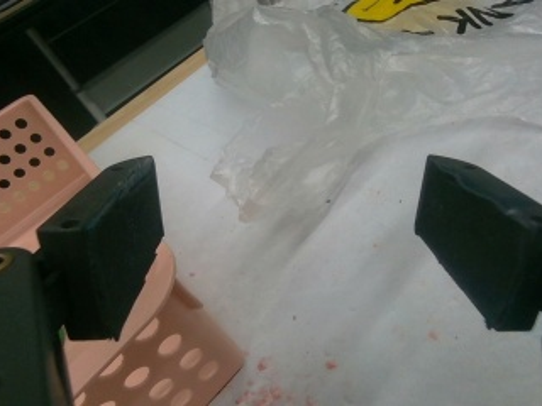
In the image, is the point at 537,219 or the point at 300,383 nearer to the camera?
the point at 537,219

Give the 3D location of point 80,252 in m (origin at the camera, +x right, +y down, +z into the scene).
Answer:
(-0.037, 0.010, 0.072)

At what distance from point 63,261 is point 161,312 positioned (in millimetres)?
56

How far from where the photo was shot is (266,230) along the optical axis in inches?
8.91

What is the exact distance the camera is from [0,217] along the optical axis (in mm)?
318

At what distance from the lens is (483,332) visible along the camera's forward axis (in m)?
0.148

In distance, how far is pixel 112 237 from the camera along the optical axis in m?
0.081

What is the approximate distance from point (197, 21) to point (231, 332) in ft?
5.972

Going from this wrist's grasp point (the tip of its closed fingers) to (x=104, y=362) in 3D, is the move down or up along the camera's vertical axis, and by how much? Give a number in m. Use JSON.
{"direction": "down", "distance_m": 0.049}

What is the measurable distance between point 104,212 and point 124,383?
3.03 inches

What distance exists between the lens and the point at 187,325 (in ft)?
0.438

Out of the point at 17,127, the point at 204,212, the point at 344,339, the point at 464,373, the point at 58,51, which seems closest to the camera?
the point at 464,373

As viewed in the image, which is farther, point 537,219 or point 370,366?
point 370,366

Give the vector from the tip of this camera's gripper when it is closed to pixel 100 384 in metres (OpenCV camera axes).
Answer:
(-0.060, 0.063, 0.010)

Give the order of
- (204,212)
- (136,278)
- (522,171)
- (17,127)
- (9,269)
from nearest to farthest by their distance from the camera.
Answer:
(9,269)
(136,278)
(522,171)
(204,212)
(17,127)

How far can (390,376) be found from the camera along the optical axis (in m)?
0.149

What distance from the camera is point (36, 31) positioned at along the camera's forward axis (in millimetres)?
1326

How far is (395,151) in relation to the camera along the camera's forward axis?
232mm

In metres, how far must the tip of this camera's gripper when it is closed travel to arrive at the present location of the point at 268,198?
0.137

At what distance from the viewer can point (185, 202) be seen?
0.273 metres

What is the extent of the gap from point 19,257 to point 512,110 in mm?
255

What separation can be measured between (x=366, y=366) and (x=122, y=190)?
124mm

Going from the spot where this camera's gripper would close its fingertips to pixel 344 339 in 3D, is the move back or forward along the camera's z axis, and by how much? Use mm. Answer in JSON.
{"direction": "forward", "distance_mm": 58}

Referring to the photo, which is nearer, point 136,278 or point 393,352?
point 136,278

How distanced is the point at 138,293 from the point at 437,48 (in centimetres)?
28.0

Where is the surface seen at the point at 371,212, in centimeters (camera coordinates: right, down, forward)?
(5.7, 0.5, 20.7)

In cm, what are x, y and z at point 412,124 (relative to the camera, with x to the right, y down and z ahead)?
(9.4, -5.2, 24.2)
